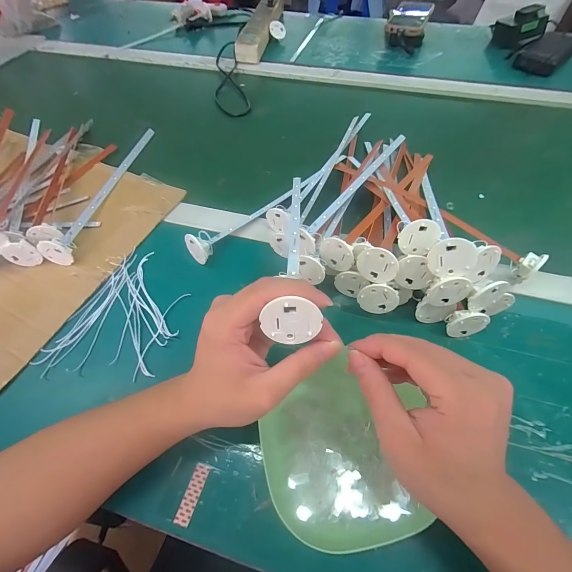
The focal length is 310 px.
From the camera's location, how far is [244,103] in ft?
1.973

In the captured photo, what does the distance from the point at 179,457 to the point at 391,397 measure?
0.653 feet

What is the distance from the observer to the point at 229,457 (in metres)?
0.276

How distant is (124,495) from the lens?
0.850 ft

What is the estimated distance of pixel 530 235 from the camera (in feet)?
1.369

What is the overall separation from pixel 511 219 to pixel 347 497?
411mm

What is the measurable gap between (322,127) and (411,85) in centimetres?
22.5

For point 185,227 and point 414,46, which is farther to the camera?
point 414,46

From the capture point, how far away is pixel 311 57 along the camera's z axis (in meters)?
0.691

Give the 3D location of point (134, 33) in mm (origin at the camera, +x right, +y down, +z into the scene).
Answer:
(-386, -646, 798)

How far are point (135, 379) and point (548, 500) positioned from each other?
37.3cm

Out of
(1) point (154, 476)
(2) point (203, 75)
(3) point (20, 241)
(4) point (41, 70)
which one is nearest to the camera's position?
(1) point (154, 476)

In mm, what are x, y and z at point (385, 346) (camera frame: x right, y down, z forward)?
(63, 38, 197)

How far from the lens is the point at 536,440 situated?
0.270 meters

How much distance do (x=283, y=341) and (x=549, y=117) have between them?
661 millimetres

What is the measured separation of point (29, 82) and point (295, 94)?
72.7 cm

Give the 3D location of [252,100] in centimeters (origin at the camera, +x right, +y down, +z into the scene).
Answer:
(-6.5, -36.2, 60.9)

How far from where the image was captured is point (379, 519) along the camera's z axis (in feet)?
0.779

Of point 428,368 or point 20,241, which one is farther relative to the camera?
point 20,241

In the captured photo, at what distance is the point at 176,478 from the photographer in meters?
0.268

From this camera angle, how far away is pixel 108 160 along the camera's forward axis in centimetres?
51.8

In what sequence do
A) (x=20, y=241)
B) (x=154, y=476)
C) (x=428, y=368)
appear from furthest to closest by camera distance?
(x=20, y=241)
(x=154, y=476)
(x=428, y=368)

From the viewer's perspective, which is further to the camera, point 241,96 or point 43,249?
point 241,96
